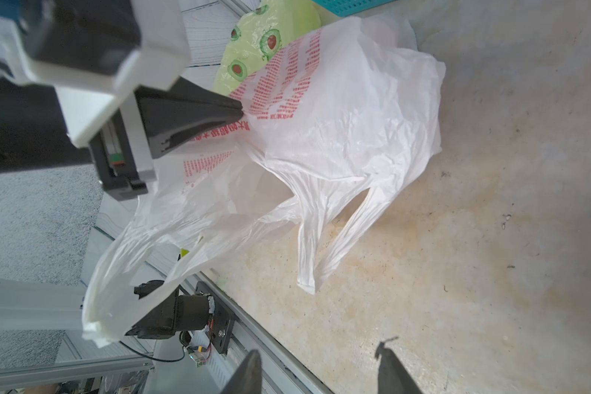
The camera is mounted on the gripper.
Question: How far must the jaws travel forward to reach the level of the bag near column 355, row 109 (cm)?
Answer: In the pointing direction, the distance still to close between the jaws and the bag near column 355, row 109 is 10.1 centimetres.

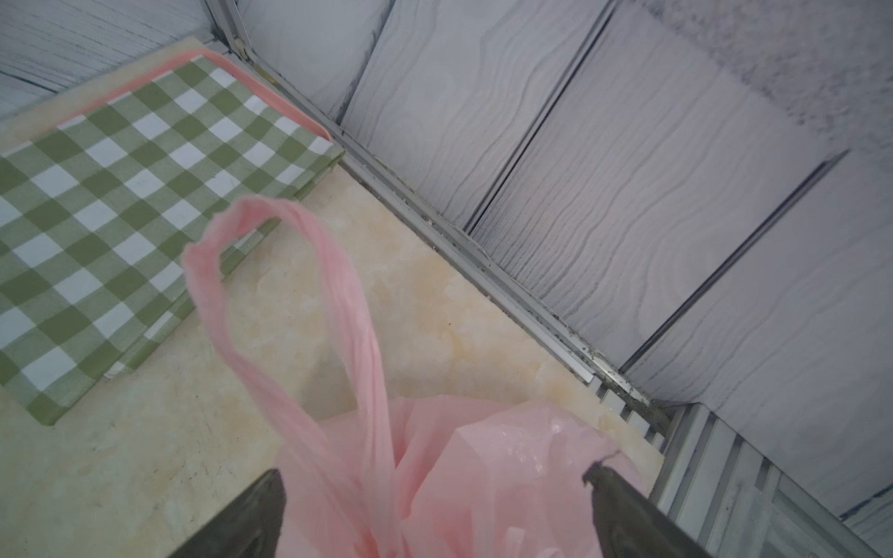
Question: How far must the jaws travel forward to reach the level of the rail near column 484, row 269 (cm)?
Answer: In the pointing direction, the distance still to close between the jaws and the rail near column 484, row 269 is 24.9 centimetres.

